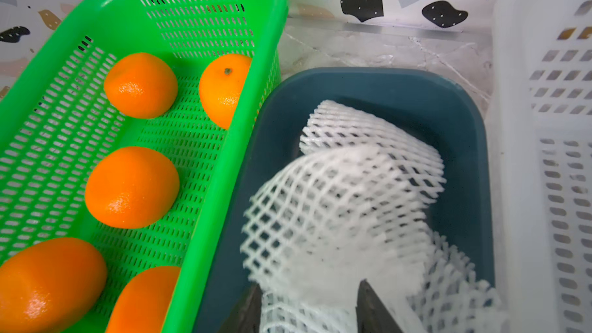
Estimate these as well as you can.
Tell me which way, left or right, the TCP should go for the white basket located at <558, 108>. Reply in plain English.
To reach the white basket located at <558, 108>, the hand has to go right.
how much further forward from the jaw tips to the white basket located at <558, 108>
Reply in plain English.
To be level with the white basket located at <558, 108>, the gripper must still advance 4.7 in.
Determine the axial distance between the fingertips and the blue bin located at <421, 101>. Reply in plain English.
The blue bin located at <421, 101> lies ahead of the gripper tips, along the gripper axis, by 4.6 in.
tool tip to the green basket located at <188, 18>, in tool frame
Reply in plain English.
Reaching the green basket located at <188, 18> means the fingers travel 5.7 in to the left, 4.7 in up and 9.6 in forward.
Robot, how far forward along the approach axis is the round orange located at <133, 184> from your fingertips? Reply in plain English.
To be level with the round orange located at <133, 184>, the gripper must still advance 4.1 in.
Align with the round orange located at <133, 184>: left or right? Reply in plain English.
To reach the round orange located at <133, 184>, the hand has to go left.
how much do we shift the wrist sideways to center the fingers on the blue bin located at <421, 101>
Reply in plain English.
The lateral shift required before the jaws line up with the blue bin located at <421, 101> is 3.5 in to the right.
How far vertically does the white basket located at <558, 108> sit from the gripper's forward line, in the gripper's own frame? Reply in plain English.
In the end effector frame, the vertical misalignment between the approach axis and the white basket located at <558, 108> is 1.9 in up.
